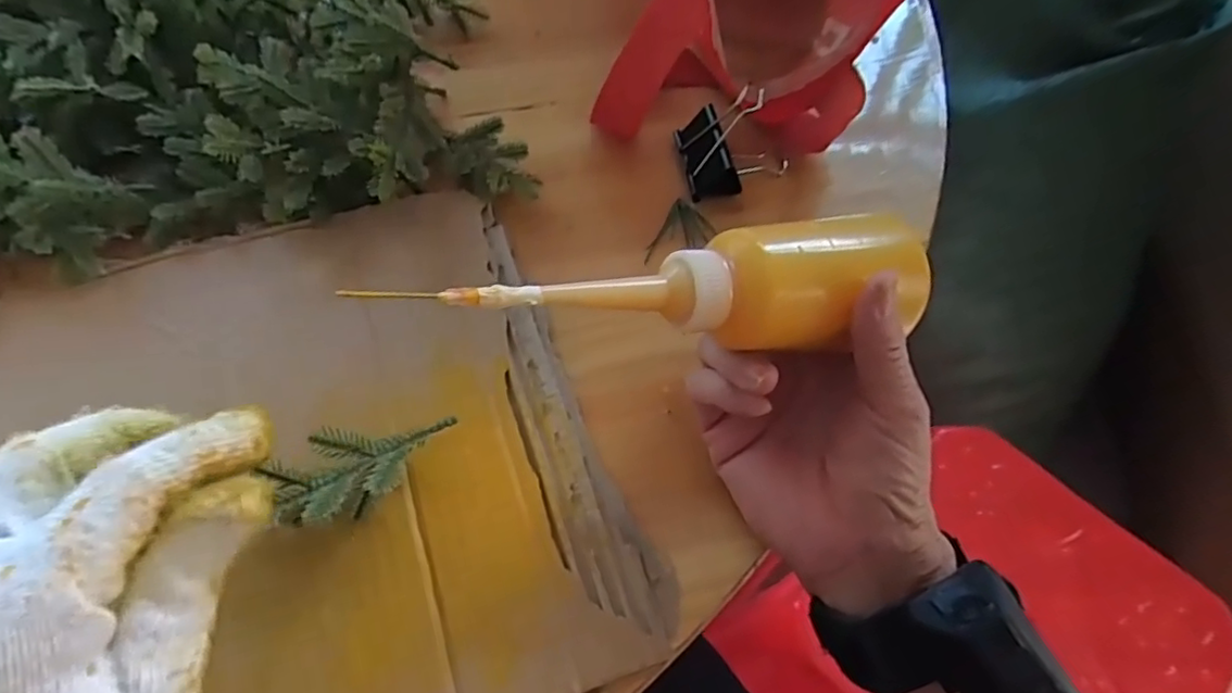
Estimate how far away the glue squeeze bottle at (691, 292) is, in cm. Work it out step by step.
Opposite edges: (347, 296), (916, 232)
True size ≈ 20.1 cm
Size in pixels = sqrt((916 - 347)^2 + (296 - 232)^2) = 573 px
Focal length ≈ 680 px
Depth = focal length * true size / size in pixels = 680 * 20.1 / 573 = 23.9 cm
